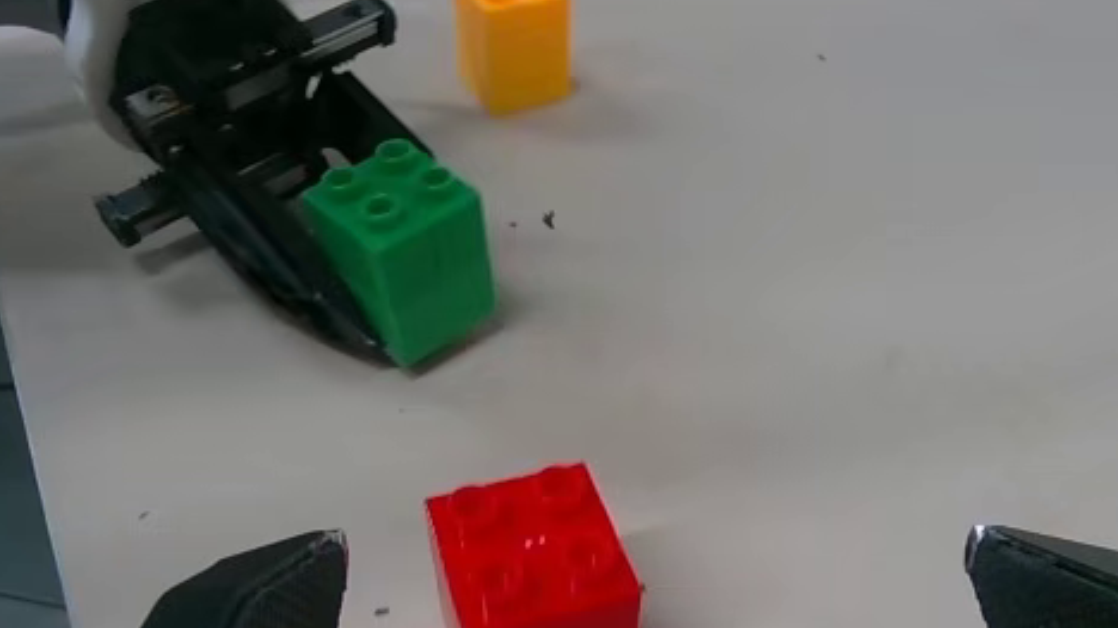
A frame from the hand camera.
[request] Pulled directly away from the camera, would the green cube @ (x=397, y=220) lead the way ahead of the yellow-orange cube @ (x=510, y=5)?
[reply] no
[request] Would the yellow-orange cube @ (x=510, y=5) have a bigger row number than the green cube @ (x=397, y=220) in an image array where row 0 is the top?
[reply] no
